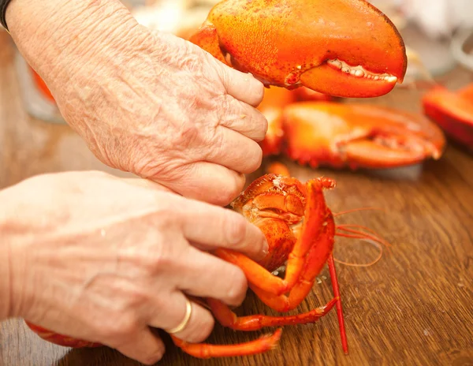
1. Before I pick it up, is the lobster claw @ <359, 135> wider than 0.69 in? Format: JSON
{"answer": true}
